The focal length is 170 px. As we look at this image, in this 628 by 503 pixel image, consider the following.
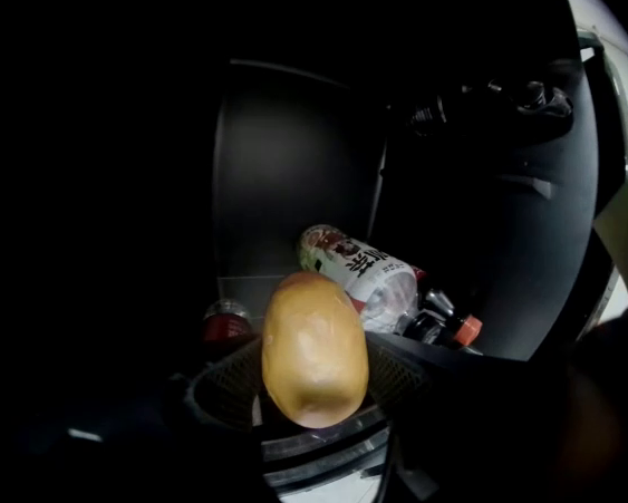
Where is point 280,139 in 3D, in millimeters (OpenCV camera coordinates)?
(-52, -175, 236)

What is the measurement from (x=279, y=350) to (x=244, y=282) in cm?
24.9

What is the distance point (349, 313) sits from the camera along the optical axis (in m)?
0.085

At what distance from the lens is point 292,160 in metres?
0.252

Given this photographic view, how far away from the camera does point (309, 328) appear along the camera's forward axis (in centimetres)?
7.5

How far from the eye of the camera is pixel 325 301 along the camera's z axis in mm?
84

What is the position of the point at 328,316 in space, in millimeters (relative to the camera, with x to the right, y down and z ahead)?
(7, 31, 79)

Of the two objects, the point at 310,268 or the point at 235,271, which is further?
the point at 235,271

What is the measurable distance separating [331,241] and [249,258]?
153 millimetres

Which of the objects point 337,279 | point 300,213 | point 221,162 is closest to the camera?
point 337,279

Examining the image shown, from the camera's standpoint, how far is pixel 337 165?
27.4 cm

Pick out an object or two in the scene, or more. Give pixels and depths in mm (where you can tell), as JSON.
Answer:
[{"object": "red-topped can", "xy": [225, 325], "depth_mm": 178}, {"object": "yellow-orange oval fruit", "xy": [316, 349], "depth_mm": 71}, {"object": "orange-capped dark bottle", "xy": [453, 330]}, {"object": "labelled bottle", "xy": [358, 270], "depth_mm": 161}]

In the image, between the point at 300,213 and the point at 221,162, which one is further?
the point at 300,213

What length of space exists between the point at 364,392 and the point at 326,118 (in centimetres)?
34.2

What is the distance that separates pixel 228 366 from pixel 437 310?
213 mm

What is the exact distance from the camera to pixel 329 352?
0.234 feet

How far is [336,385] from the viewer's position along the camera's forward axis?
68 mm

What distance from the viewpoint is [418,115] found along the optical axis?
0.558 ft
